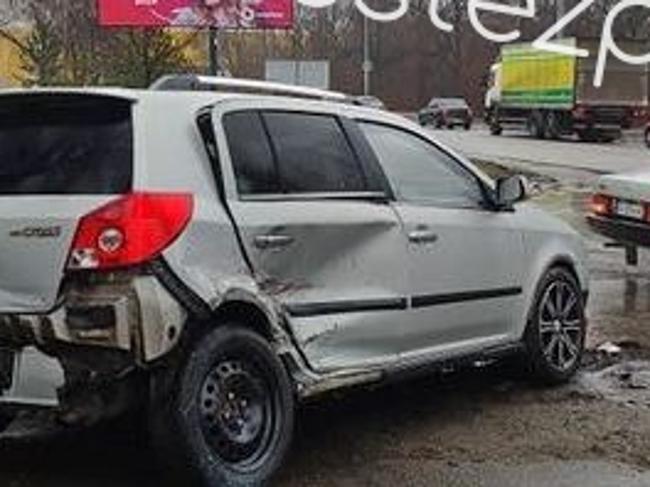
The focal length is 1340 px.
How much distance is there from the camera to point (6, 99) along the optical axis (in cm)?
561

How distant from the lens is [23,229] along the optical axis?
17.1ft

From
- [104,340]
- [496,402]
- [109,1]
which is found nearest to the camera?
[104,340]

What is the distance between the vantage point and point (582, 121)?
44.9 m

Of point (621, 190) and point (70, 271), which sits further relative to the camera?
point (621, 190)

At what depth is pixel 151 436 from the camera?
5.20 meters

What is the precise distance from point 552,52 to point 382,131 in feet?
133

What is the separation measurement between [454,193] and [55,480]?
2.54 meters

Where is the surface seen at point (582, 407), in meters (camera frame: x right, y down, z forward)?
(1.38, 0.88, 7.14)

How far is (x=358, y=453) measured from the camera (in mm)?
6195

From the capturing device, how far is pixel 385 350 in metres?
6.24

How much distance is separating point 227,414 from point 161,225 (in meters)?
0.81

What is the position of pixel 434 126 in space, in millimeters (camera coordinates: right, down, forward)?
(5032, -5370, 61305)

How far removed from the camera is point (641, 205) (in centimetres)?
1147

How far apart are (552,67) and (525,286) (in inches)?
1582

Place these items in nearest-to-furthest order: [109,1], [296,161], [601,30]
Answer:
[296,161]
[109,1]
[601,30]

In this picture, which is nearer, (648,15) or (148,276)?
(148,276)

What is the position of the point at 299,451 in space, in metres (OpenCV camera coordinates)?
(-0.12, 0.95, 6.20)

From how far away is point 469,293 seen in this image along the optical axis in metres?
6.86

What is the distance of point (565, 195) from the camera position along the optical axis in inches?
836

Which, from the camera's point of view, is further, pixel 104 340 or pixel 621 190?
pixel 621 190

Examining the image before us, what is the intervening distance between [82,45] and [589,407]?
34009 millimetres

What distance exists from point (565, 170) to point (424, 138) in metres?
21.2
